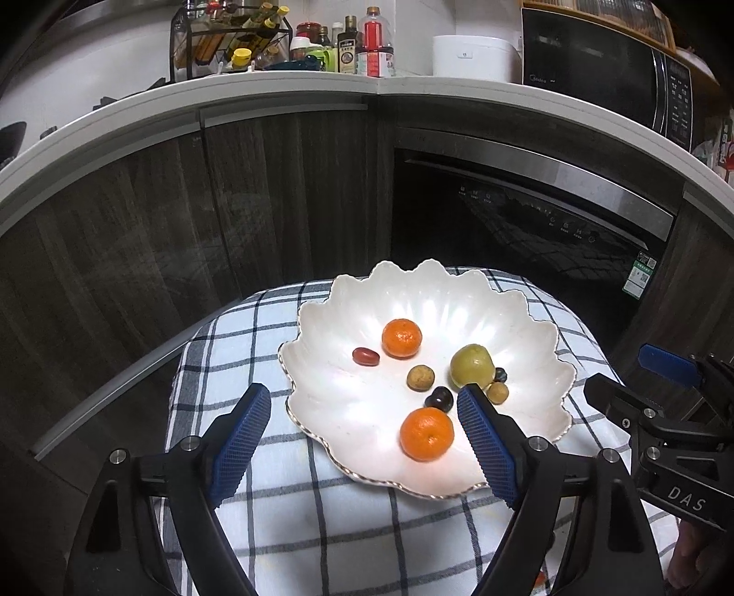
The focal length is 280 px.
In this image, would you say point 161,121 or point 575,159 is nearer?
point 161,121

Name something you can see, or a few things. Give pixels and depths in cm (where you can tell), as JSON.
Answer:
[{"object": "dark plum", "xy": [439, 398], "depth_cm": 24.8}, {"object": "white scalloped bowl", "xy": [527, 316], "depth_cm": 29.0}, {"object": "bottle rack", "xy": [229, 41]}, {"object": "built-in oven", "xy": [527, 220], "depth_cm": 44.2}, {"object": "microwave", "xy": [605, 68]}, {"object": "red date", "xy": [365, 356], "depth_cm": 30.2}]

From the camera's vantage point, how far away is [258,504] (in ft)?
0.62

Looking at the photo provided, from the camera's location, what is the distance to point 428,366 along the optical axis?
12.05 inches

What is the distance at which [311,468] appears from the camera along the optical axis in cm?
22.1

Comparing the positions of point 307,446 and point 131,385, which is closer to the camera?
point 307,446

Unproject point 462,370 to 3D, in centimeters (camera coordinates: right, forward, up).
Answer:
(9.6, 25.8, -5.7)

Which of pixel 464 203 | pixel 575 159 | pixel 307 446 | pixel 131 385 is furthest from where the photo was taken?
pixel 464 203

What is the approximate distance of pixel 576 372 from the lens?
207mm

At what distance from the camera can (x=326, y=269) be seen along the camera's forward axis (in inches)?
25.07

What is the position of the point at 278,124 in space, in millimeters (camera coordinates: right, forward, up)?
(-141, 378, 311)

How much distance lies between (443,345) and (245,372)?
23.7cm

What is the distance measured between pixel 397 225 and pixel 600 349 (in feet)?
1.72

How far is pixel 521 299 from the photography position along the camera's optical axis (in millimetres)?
300

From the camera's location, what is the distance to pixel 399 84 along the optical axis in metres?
0.42

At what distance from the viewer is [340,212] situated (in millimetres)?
590

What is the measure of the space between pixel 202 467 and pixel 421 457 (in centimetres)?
18.8

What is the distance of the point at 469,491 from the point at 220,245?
1.514 feet
